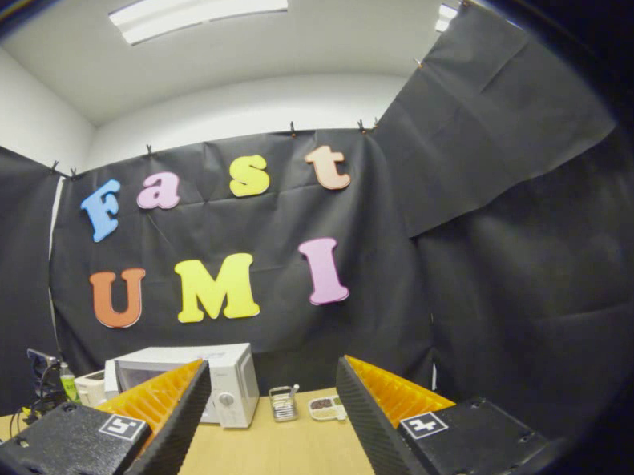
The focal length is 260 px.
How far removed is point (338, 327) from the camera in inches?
38.59

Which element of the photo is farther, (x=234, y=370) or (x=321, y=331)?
(x=321, y=331)

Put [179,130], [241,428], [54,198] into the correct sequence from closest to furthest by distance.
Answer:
[241,428] < [54,198] < [179,130]

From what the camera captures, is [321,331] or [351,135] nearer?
[321,331]

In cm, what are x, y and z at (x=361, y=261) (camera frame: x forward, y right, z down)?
(109.5, 19.2, 11.4)

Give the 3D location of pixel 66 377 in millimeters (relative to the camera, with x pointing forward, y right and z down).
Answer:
(396, -778, 504)

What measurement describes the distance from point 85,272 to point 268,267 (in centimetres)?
90.3

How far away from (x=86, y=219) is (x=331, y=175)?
1274 mm

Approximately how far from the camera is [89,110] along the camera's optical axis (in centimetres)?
141.1

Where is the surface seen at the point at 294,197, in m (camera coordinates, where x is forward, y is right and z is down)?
(1.141, -0.096, -0.205)

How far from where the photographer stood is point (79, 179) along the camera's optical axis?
3.170 ft

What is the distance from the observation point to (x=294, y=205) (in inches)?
44.36

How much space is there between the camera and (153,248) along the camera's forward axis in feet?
3.162

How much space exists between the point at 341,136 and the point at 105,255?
4.563 feet

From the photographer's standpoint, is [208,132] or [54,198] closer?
[54,198]

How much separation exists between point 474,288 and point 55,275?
1.849 metres

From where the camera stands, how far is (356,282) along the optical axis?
3.465 feet

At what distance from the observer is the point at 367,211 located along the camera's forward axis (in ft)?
3.838

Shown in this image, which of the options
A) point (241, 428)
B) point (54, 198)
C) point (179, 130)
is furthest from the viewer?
point (179, 130)

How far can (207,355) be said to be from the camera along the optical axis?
0.644 m

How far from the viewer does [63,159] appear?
121.9 centimetres

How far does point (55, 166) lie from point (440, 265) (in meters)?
2.080

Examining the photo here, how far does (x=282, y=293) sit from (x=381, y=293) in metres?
0.423
